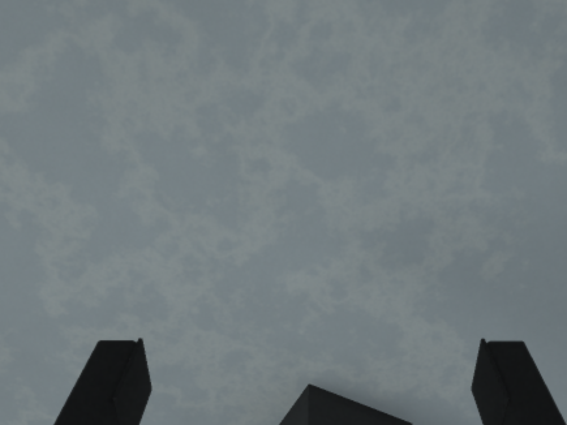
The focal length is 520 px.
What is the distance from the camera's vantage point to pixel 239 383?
9.55 inches

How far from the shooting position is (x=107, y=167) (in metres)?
0.194

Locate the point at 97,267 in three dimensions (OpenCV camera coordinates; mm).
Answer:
(-74, 22, 216)

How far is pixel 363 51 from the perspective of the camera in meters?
0.168

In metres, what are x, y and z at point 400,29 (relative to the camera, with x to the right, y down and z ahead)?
(0.038, -0.059, 0.164)

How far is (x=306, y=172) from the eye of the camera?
7.49 inches

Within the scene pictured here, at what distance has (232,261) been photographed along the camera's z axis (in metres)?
0.211

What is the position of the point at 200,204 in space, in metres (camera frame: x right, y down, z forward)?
(-0.031, -0.003, 0.199)

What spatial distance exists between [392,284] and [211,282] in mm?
74

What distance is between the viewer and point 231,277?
0.214m

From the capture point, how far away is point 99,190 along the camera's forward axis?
199mm

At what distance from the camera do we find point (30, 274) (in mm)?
219

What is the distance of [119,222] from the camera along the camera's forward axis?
205mm
